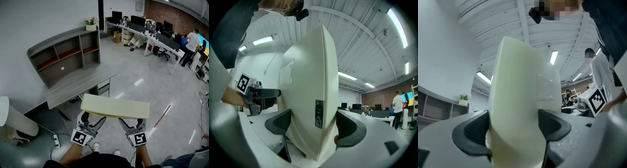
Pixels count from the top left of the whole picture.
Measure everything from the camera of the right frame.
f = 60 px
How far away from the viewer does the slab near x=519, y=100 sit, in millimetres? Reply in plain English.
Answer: From where the picture was taken, the slab near x=519, y=100 is about 108 mm away.
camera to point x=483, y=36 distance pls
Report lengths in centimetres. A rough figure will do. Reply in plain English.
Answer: The z-distance from the camera to point x=483, y=36 is 108 cm.
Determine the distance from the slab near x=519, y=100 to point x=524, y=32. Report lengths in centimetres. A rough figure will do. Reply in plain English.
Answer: Measured in 3D, the distance from the slab near x=519, y=100 to point x=524, y=32 is 159 cm.
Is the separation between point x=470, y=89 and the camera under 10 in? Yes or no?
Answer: No
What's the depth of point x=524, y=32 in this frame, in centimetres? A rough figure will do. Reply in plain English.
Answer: In this image, the depth of point x=524, y=32 is roughly 114 cm.
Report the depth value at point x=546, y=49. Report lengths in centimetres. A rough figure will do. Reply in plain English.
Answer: From where the picture was taken, point x=546, y=49 is about 191 cm away.
